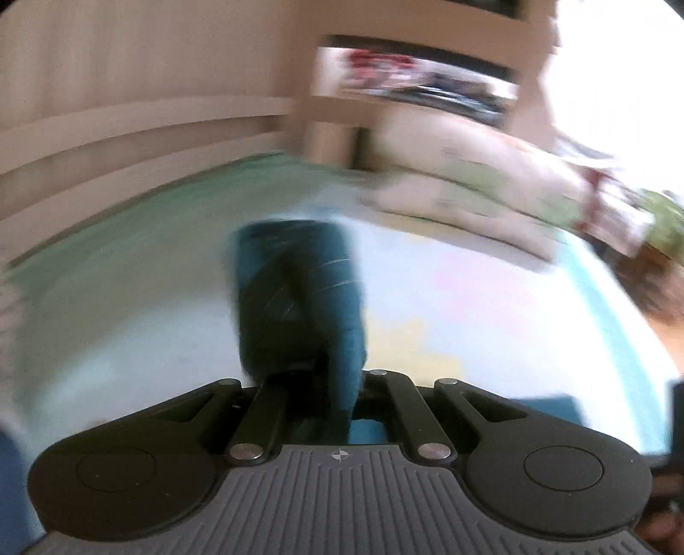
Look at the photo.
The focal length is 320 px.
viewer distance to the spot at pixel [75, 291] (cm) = 43.3
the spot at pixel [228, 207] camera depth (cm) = 74.7
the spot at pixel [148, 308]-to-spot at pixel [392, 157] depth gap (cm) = 29.5
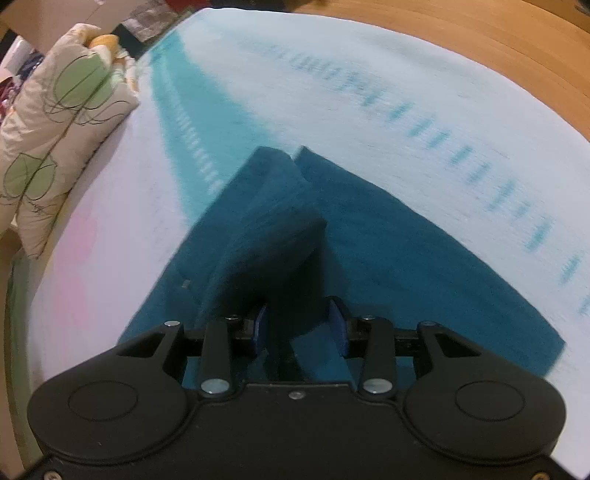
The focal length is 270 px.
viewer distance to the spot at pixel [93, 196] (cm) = 38.5
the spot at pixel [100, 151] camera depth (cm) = 45.2
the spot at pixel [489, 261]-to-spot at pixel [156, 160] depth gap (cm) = 18.1
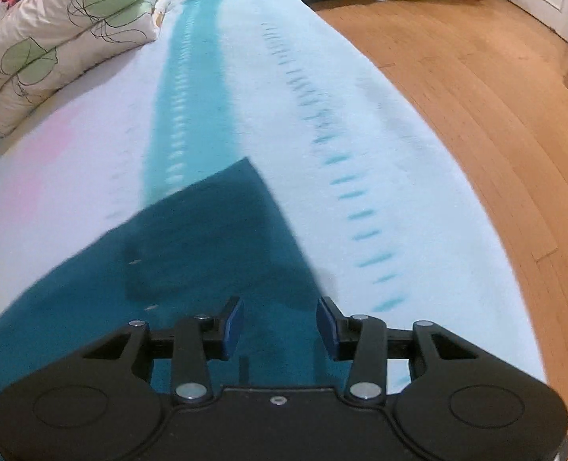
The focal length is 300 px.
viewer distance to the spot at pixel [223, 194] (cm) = 25.4
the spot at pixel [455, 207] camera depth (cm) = 21.3
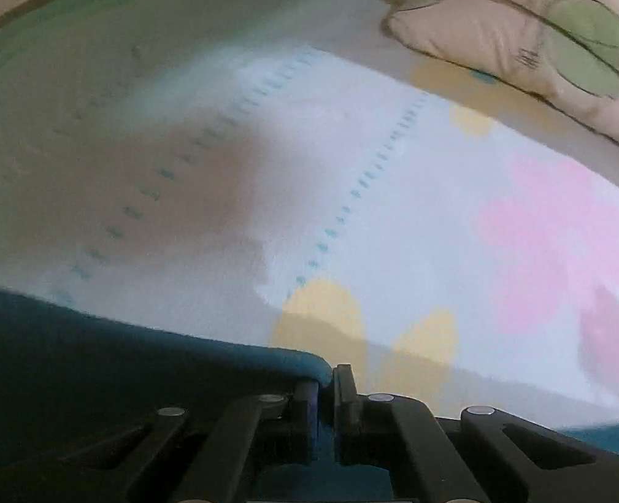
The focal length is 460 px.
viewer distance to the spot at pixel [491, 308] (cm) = 34.6
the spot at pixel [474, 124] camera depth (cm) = 50.9
